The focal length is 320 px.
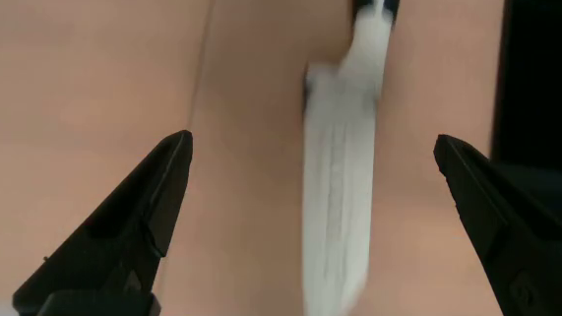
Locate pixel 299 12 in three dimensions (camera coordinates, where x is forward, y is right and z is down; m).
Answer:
(0.231, 0.014, -0.106)

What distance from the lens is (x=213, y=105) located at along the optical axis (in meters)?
0.22

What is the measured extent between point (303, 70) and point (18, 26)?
200 mm

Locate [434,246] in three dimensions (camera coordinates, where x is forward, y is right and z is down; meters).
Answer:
(0.210, 0.101, 0.059)

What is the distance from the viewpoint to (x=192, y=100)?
0.22m

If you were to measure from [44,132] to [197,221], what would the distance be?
11.9 centimetres

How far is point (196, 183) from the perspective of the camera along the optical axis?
217mm

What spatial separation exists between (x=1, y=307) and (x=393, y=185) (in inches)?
10.22

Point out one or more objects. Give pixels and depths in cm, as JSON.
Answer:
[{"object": "knife", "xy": [343, 210], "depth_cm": 20.0}]

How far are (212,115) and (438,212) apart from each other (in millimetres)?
166

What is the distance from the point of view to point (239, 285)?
8.24 inches

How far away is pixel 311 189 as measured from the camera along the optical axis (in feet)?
0.67

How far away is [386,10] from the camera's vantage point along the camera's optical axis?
0.21 m

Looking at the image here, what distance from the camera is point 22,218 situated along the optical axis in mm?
213

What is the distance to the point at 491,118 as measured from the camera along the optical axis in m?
0.22
